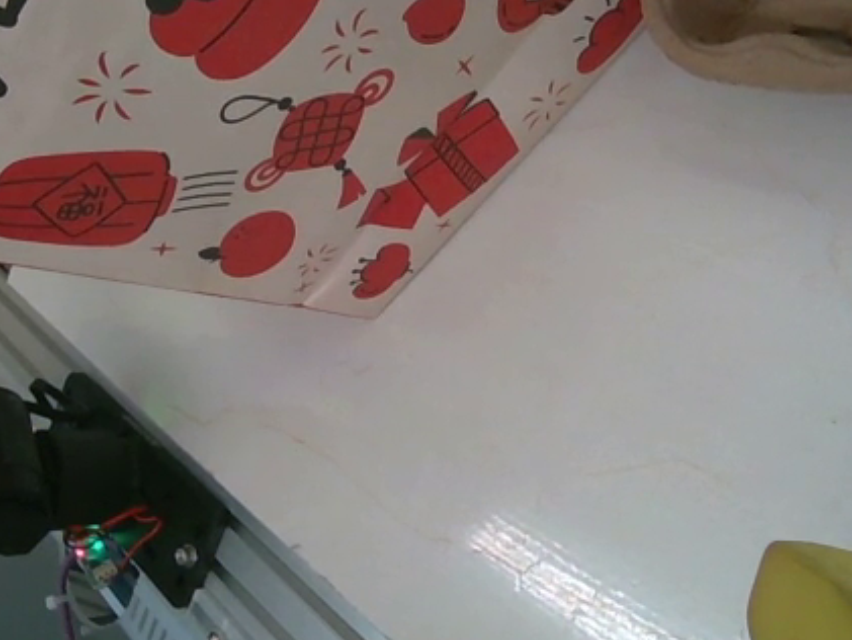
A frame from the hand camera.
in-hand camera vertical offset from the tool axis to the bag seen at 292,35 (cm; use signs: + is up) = 3
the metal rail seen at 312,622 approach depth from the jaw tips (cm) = 23
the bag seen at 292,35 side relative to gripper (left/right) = left
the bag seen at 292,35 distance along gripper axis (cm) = 19
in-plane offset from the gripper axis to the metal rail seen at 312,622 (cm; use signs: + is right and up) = (-2, -27)
